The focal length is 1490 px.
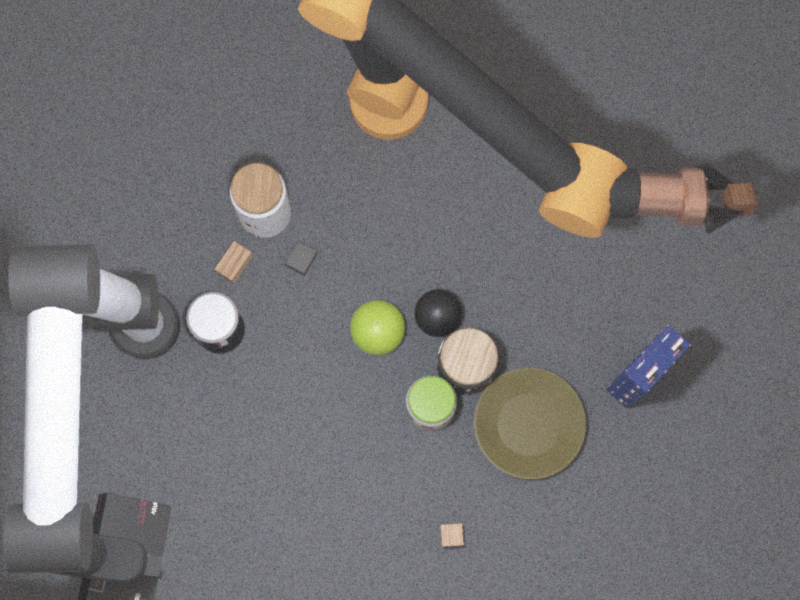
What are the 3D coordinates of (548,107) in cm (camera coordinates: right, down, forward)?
(23.0, -29.9, 231.4)

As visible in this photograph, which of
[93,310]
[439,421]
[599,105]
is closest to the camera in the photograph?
[93,310]

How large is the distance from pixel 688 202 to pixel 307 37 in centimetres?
67.9

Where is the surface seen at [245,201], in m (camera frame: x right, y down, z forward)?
(-0.221, -0.141, 2.131)

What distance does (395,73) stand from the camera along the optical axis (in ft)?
6.957

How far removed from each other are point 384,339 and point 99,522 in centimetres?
49.0

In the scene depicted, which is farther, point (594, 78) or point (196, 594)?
point (594, 78)

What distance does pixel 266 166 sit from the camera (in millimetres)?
2141

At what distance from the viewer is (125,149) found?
2.298 m

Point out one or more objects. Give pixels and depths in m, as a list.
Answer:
- jar [430, 403]: 2.129 m

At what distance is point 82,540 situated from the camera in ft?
5.437

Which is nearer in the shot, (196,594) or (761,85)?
(196,594)

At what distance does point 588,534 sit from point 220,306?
2.075 ft

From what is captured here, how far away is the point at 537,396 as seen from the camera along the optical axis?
2.224m

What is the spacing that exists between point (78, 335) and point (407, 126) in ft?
2.611

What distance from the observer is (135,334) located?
2137 mm

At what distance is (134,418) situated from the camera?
2219 millimetres

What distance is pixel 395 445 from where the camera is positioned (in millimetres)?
2213
